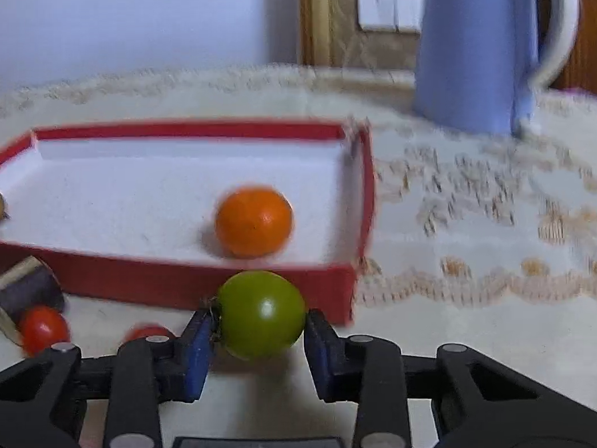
> Determine whether the green tomato at (261,314) is narrower than 0.01 m. Write 1 for yes and 0 for no.
0
> Give me the range from the camera to the green tomato at (261,314).
0.127 m
